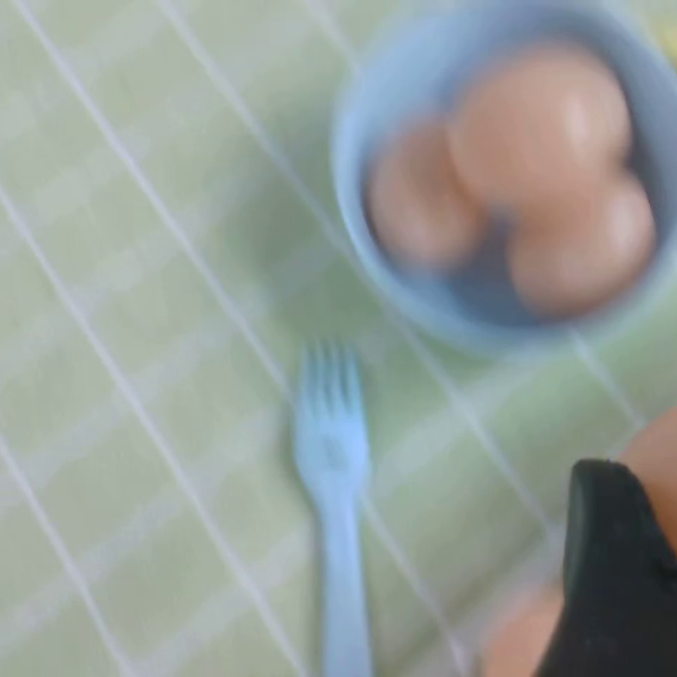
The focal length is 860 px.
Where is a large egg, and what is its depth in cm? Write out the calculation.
Pixel: (583, 243)
Edges: (512, 278), (652, 215)
Span in the image = √((652 − 512)² + (278 − 215)²) = 154 px
Real span ≈ 5.1 cm
Distance = focal length × real span ÷ span in the image = 860 × 5.1 ÷ 154 = 28.5 cm
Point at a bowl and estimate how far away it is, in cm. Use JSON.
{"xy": [416, 71], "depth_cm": 30.2}
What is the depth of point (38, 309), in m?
0.340
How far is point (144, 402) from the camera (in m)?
0.327
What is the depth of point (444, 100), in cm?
30.9
